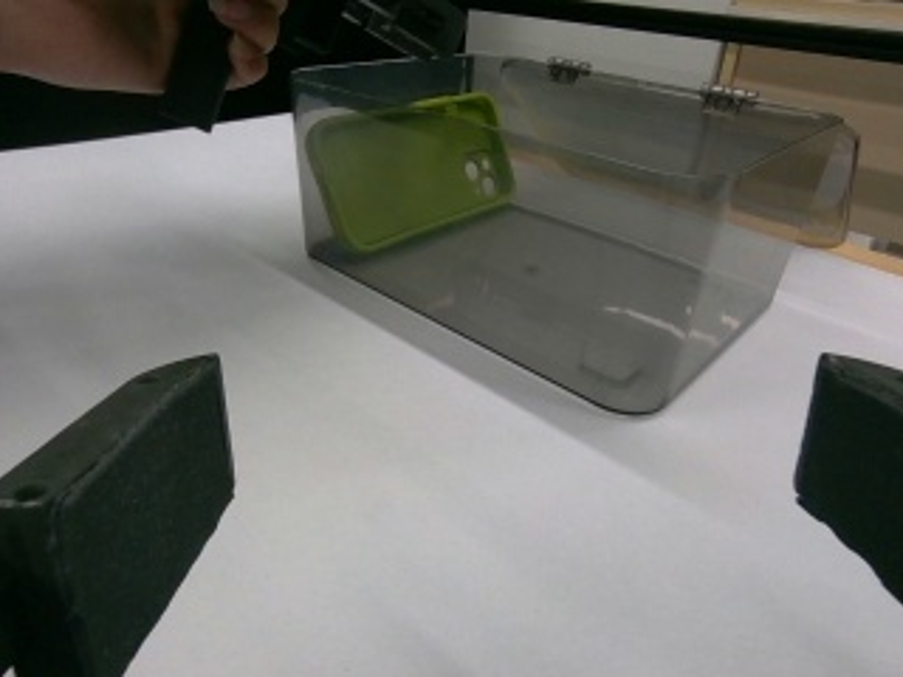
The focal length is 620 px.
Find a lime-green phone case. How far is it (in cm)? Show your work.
Location: (416, 173)
Edges: (393, 108), (429, 232)
Span in pixels = sqrt((429 - 393)^2 + (232 - 108)^2) = 129 px
True span ≈ 5.5 cm
Depth = focal length * true span / span in pixels = 620 * 5.5 / 129 = 26.4 cm
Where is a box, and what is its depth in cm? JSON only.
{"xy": [594, 266], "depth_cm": 22.6}
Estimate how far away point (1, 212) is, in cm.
38.5
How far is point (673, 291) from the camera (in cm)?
21.7
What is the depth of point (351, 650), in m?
0.157
